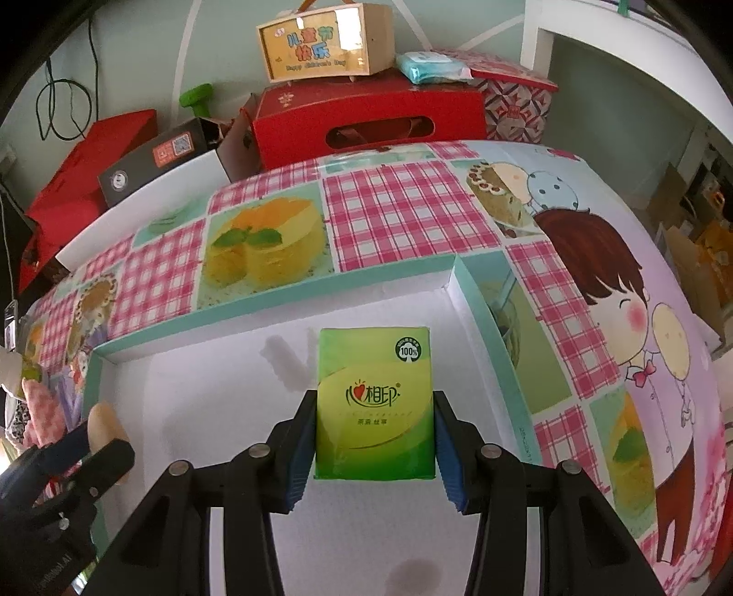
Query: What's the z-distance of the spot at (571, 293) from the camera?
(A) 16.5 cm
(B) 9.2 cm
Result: (A)
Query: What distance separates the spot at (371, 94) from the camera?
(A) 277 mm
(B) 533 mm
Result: (A)
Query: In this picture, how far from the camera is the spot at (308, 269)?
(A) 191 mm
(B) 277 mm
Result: (A)
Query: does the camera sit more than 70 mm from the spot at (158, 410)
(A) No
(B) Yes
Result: (B)
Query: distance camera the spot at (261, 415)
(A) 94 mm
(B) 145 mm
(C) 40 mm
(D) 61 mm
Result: (B)
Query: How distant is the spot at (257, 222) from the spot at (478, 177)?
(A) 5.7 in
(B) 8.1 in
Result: (B)
